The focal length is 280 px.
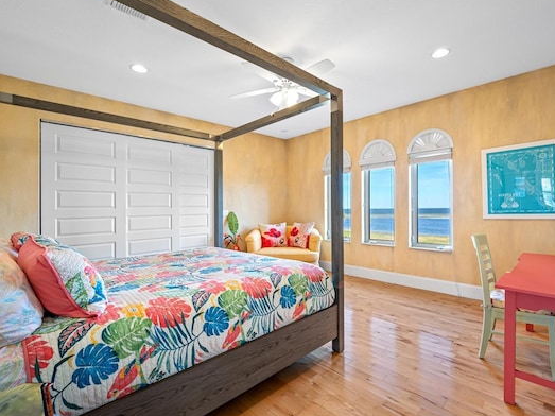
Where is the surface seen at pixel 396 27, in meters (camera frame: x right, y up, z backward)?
(1.00, 1.52, -2.34)

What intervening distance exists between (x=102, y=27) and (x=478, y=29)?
315cm

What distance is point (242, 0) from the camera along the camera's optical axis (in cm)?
208

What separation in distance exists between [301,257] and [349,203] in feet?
4.25

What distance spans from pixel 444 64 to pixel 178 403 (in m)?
3.71

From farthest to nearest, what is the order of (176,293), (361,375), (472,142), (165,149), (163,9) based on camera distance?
(165,149), (472,142), (361,375), (176,293), (163,9)

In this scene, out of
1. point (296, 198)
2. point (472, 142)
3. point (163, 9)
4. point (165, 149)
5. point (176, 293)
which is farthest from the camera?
point (296, 198)

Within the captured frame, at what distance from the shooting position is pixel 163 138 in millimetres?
4351

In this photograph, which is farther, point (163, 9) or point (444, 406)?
point (444, 406)

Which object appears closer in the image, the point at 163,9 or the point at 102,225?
the point at 163,9

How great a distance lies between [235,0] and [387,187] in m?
3.44

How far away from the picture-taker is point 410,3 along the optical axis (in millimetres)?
2075

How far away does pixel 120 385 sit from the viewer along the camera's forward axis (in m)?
1.23

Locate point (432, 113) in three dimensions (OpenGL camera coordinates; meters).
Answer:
(2.18, 1.33, -3.87)

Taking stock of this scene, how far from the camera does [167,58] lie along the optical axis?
2.89 m

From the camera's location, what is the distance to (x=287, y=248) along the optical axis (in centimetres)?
510

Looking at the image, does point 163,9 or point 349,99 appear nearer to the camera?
point 163,9

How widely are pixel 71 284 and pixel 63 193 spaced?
2.91m

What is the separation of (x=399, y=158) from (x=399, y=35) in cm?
210

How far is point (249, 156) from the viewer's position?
5.50 meters

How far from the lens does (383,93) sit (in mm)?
3707

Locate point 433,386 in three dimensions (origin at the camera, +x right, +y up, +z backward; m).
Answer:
(1.05, -1.20, -1.83)

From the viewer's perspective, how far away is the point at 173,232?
4.45 meters
